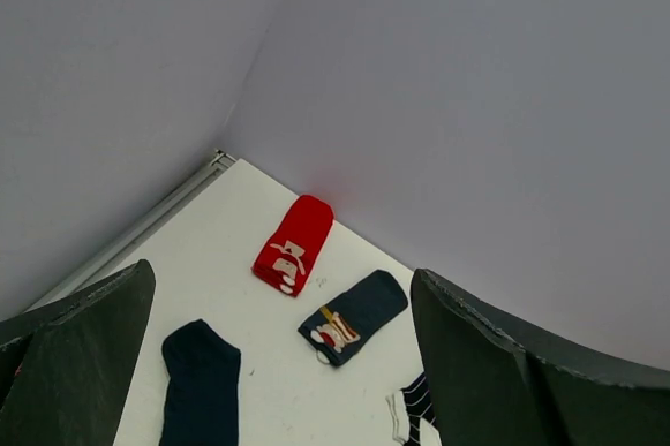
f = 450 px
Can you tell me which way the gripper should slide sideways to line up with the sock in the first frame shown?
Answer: left
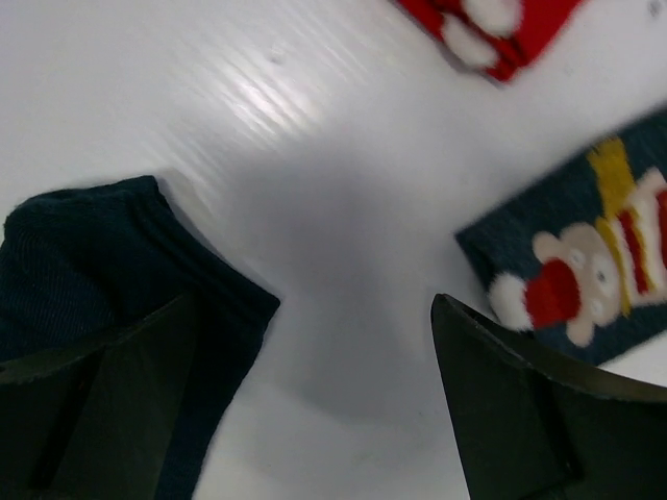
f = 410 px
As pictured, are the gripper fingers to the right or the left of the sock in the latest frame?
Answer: left
